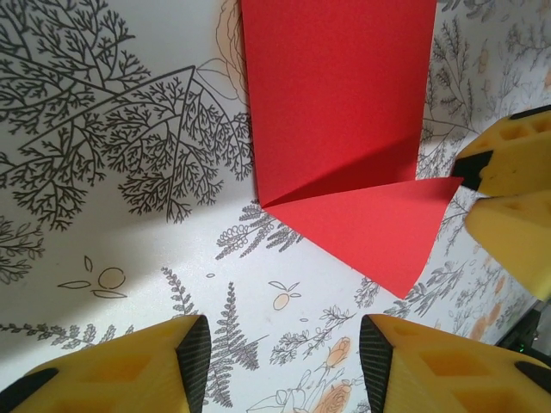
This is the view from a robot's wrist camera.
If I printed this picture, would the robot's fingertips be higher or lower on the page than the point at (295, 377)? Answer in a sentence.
The robot's fingertips are higher in the picture.
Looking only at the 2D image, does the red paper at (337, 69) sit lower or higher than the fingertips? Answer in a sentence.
The red paper at (337, 69) is higher in the 2D image.
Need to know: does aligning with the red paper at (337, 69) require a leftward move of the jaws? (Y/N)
N
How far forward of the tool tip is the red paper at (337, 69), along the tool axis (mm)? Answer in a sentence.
In the pointing direction, the distance still to close between the jaws and the red paper at (337, 69) is 72 mm.
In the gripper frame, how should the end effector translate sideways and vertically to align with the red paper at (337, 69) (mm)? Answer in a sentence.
The in-plane displacement from the gripper axis to the red paper at (337, 69) amounts to 21 mm to the right and 63 mm up.
